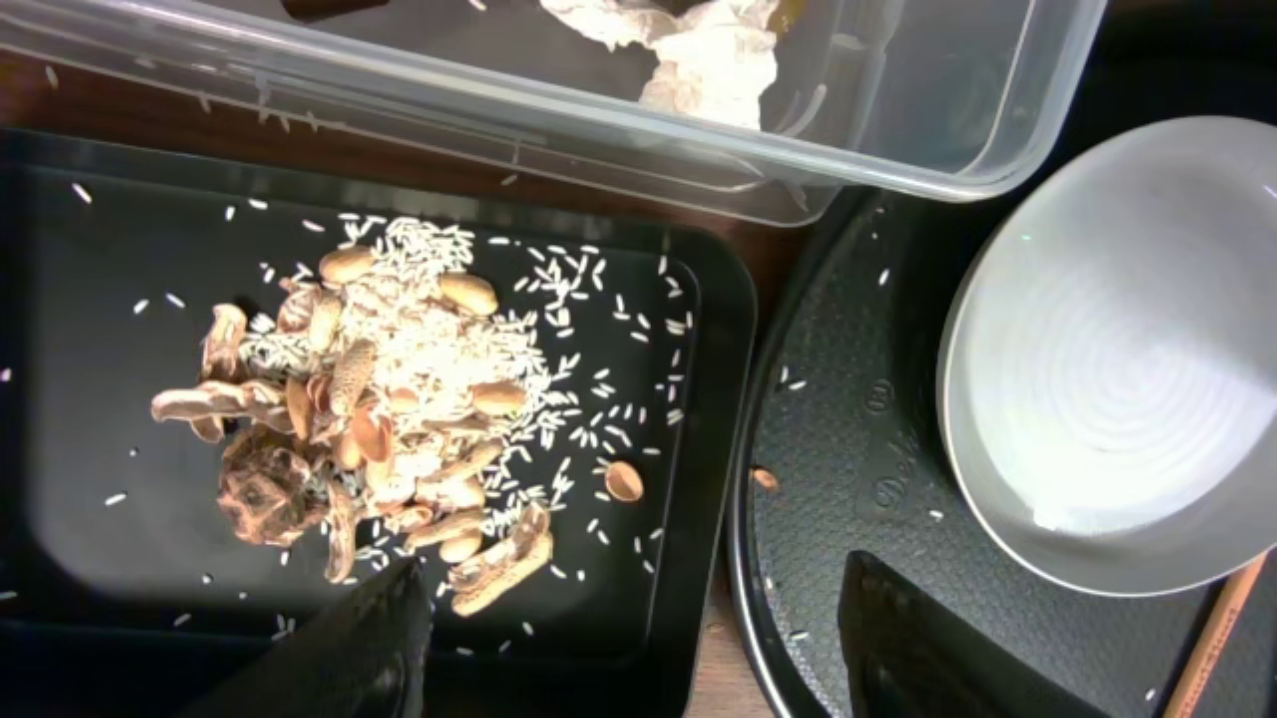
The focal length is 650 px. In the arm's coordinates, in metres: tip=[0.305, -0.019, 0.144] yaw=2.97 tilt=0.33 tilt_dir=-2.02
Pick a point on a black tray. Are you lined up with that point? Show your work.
Black tray: at (104, 567)
Spot straight below the gripper: (598, 394)
Gap right in the picture ≈ -0.180 m
Gap up in the picture ≈ -0.064 m
Picture right, in the arm's axes = (cos(yaw), sin(yaw)) = (cos(2.97), sin(2.97)) = (-0.985, 0.171)
Picture up, in the arm's axes = (-sin(yaw), cos(yaw)) = (-0.171, -0.985)
Move = gap right × picture right + gap up × picture up = -0.180 × (-0.985, 0.171) + (-0.064) × (-0.171, -0.985) = (0.188, 0.032) m
Goal = tip + move = (0.305, -0.019) + (0.188, 0.032) = (0.493, 0.013) m
Length of the move = √(0.188² + 0.032²) = 0.191 m
Lined up (within 0.02 m)? 0.191 ≥ 0.02, so no
